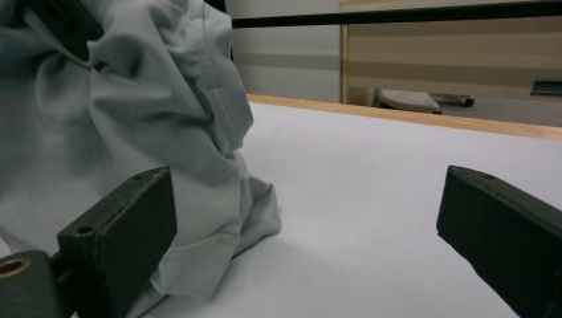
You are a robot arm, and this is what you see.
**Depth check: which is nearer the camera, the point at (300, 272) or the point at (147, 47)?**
the point at (147, 47)

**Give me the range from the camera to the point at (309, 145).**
0.407 m

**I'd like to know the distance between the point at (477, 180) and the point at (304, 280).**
0.167 m

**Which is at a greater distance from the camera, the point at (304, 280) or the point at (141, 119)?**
the point at (304, 280)

